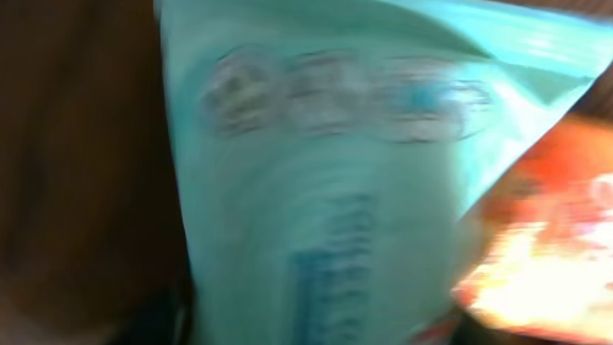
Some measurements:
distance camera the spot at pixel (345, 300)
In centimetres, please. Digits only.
7
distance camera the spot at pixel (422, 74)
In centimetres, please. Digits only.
8
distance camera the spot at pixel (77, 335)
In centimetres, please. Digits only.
10
